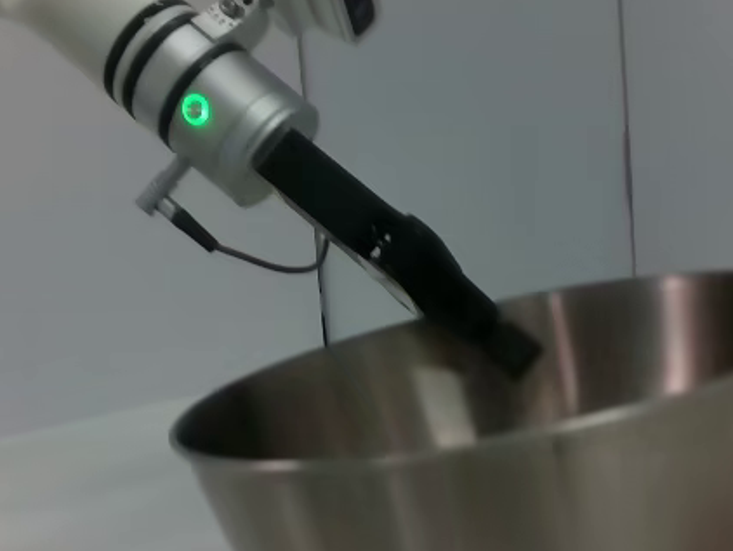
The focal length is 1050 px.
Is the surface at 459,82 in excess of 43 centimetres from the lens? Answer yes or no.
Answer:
yes
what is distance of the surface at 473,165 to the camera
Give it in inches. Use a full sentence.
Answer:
The surface at 473,165 is at a depth of 33.8 inches.
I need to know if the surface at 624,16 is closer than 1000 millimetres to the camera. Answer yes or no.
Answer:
yes
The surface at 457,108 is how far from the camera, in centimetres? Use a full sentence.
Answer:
The depth of the surface at 457,108 is 86.5 centimetres.
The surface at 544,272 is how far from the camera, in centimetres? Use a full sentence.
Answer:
The estimated depth of the surface at 544,272 from the camera is 81.0 centimetres.
